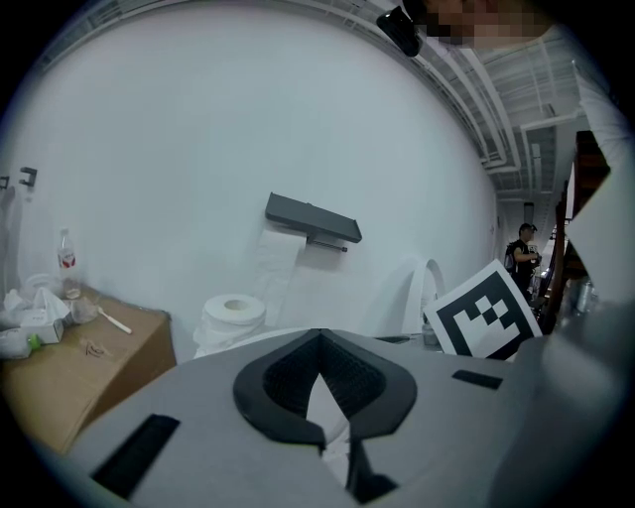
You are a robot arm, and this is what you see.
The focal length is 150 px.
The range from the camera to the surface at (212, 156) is 34 cm.
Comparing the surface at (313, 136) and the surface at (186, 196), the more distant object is the surface at (313, 136).
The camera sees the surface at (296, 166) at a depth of 43 cm.
